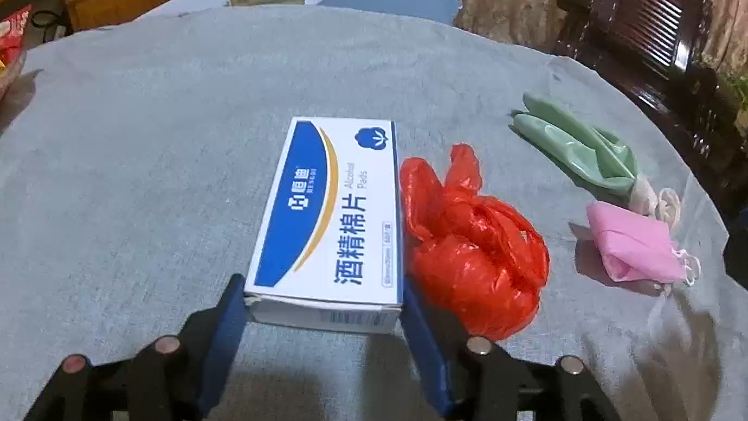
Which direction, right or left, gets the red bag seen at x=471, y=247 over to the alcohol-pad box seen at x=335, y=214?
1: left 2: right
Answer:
1
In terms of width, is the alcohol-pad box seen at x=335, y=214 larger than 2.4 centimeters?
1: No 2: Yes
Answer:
2
